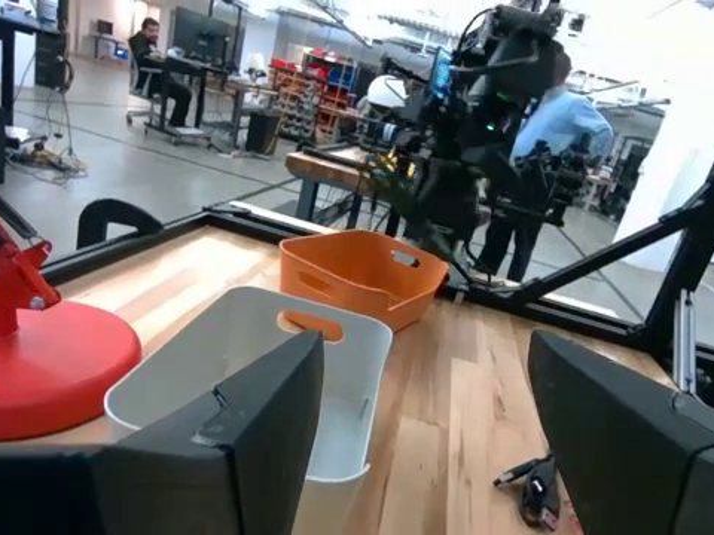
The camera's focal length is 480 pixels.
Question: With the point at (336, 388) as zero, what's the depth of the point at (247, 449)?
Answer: About -13.9 inches.

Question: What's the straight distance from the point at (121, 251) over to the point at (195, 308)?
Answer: 5.8 inches

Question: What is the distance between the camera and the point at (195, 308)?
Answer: That's 21.0 inches.

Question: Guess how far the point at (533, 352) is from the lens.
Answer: 4.0 inches.

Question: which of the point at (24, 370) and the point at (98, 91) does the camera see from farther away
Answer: Looks like the point at (98, 91).

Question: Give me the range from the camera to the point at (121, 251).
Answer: I'd say 23.8 inches.

